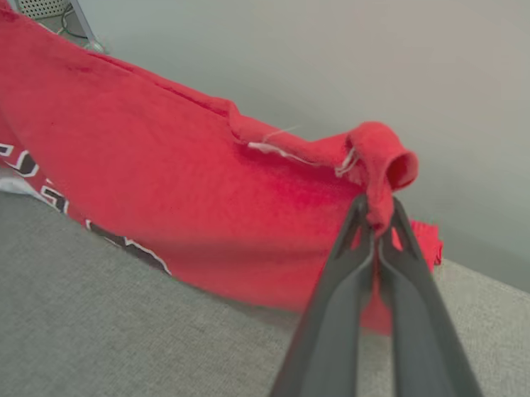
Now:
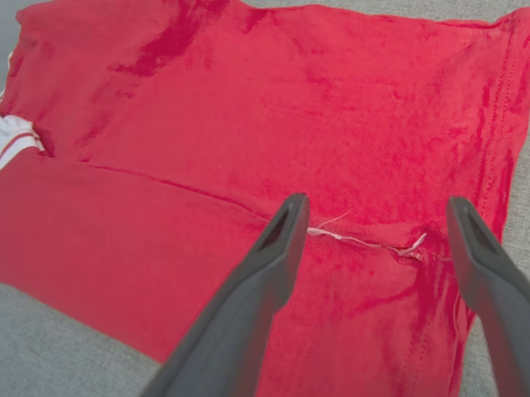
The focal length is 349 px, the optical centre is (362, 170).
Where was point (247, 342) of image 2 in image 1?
on the gripper
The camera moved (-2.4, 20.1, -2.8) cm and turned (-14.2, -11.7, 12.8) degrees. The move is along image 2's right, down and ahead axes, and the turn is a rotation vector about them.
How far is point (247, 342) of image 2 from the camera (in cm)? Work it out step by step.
Same point in image 1: it moves with the camera, so can't triangulate
Estimated depth ≈ 6.6 cm
